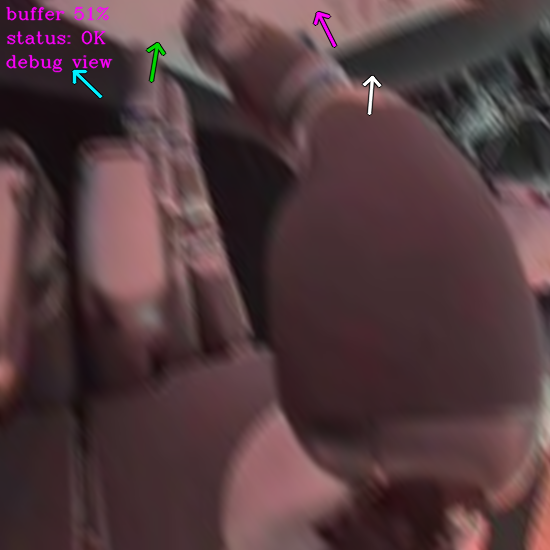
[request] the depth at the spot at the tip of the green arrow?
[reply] That's 19.0 centimetres.
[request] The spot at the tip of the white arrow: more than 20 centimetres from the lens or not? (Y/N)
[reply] Y
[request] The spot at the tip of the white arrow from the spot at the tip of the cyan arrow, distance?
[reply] Somewhere around 37.7 centimetres.
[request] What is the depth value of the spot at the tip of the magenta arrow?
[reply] Around 21.0 centimetres.
